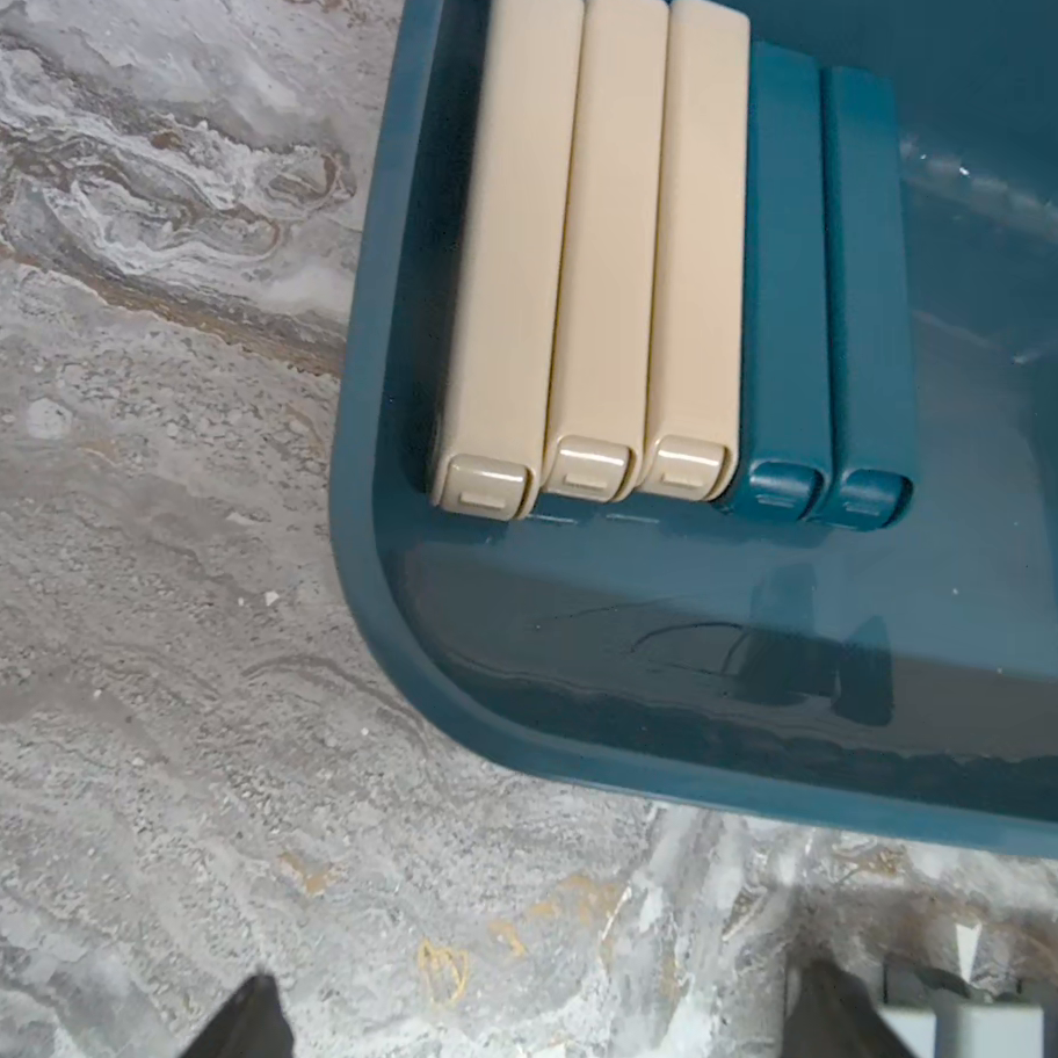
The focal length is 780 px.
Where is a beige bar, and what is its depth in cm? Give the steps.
Position in the image: (487, 455)
Opposite edges: (463, 239), (560, 251)
Size in the image = sqrt((560 - 463)^2 + (251 - 239)^2) = 98 px
Real size ≈ 2.6 cm
Distance = focal length * real size / size in the image = 780 * 2.6 / 98 = 20.7 cm
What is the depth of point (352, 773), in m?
0.202
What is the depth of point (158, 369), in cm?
20.7
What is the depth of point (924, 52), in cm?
25.5
